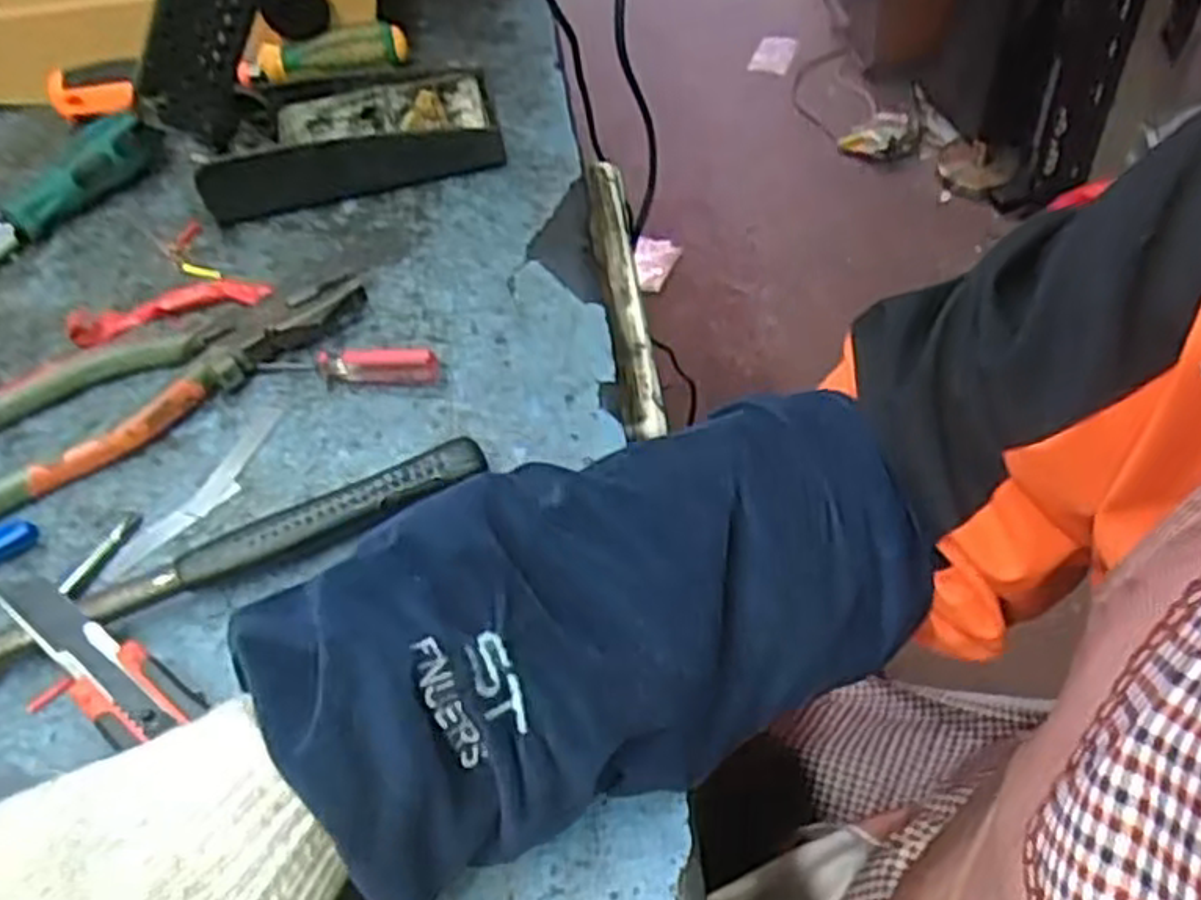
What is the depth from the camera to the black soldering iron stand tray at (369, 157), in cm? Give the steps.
Opposite edges: (194, 178), (494, 109)
Physical size across the line of sight ≈ 16.8 cm
Apparent size = √((494 − 194)² + (178 − 109)²) = 308 px
Focal length ≈ 1010 px
Depth = focal length × physical size ÷ apparent size = 1010 × 16.8 ÷ 308 = 55.1 cm
